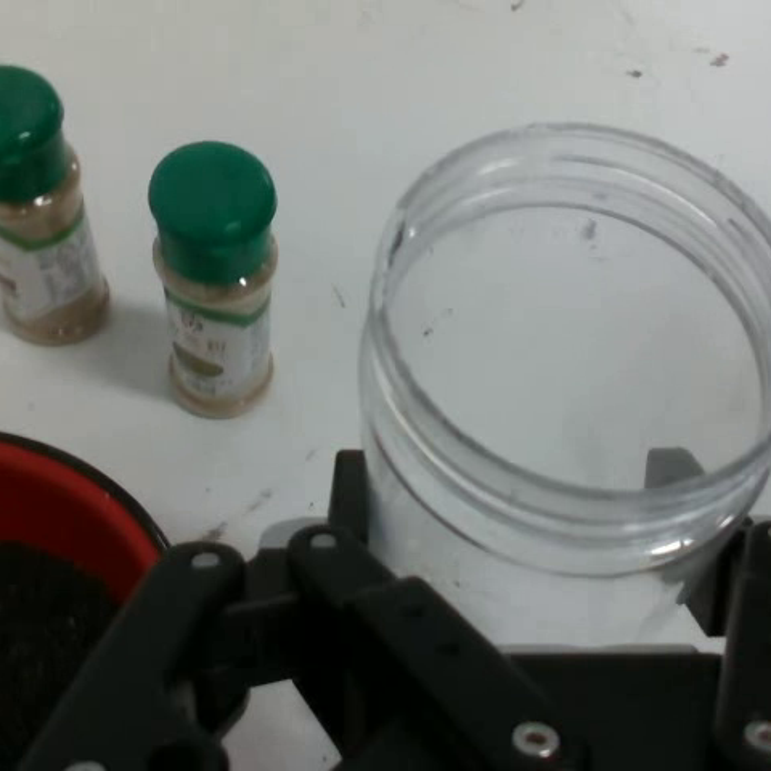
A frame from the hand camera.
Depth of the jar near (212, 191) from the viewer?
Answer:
27.5 centimetres.
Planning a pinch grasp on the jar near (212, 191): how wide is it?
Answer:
3.3 centimetres.
